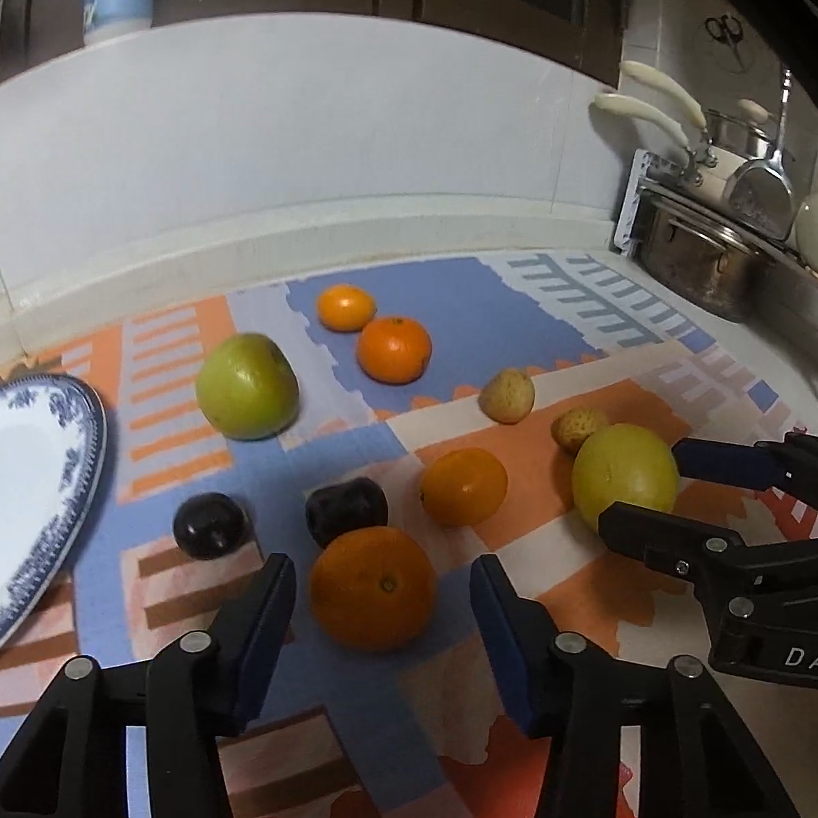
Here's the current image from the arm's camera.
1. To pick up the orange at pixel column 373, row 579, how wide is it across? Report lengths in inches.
roughly 1.5 in
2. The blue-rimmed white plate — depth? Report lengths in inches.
roughly 7.1 in
